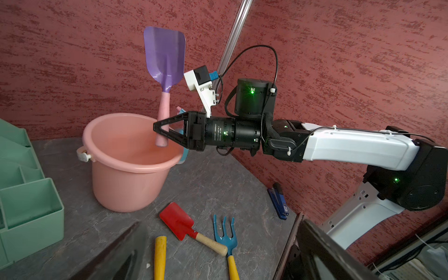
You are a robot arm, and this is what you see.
How far is the red flat-bladed spade displaced sideways from the gripper fingers? Tell me briefly.
Answer:
Should be 0.136 m to the left.
For alignment with the pink bucket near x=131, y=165, is a left correction of the hand required?
Answer:
yes
If the end effector travels 0.1 m straight along where it's pointed, does it stop short of the red flat-bladed spade?
Answer:
yes
How far forward, along the gripper's axis, is the pink bucket from the tips of the jaws? Tell me briefly.
Answer:
Still 0.191 m.
